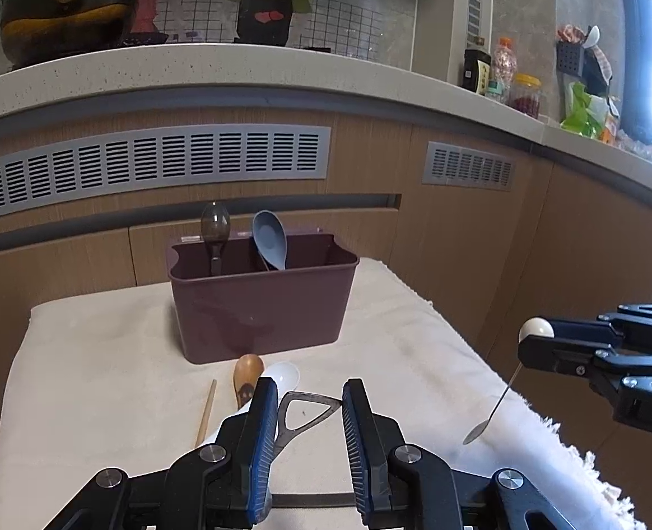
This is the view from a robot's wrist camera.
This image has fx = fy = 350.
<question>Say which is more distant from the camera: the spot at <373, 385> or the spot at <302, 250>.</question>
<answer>The spot at <302, 250></answer>
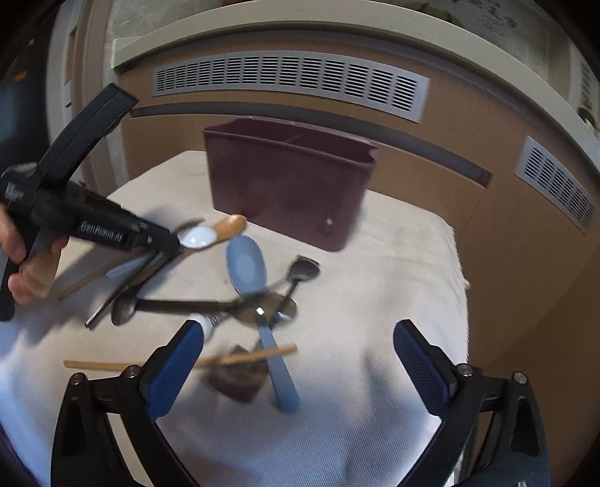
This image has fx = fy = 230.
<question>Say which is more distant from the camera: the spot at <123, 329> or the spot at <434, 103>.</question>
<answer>The spot at <434, 103></answer>
